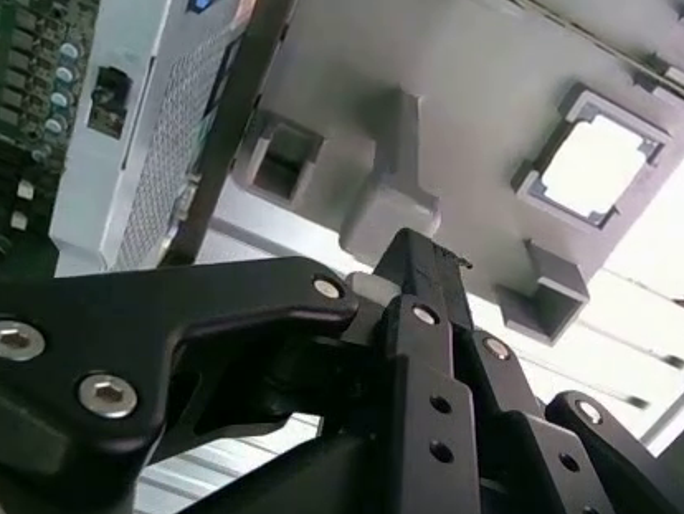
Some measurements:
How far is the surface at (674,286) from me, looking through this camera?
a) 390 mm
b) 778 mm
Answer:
a) 390 mm
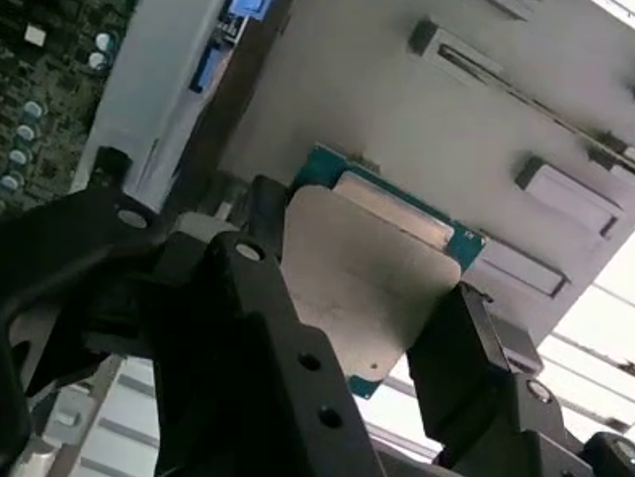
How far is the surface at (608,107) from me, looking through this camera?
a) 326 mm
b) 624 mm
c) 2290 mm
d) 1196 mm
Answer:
a) 326 mm
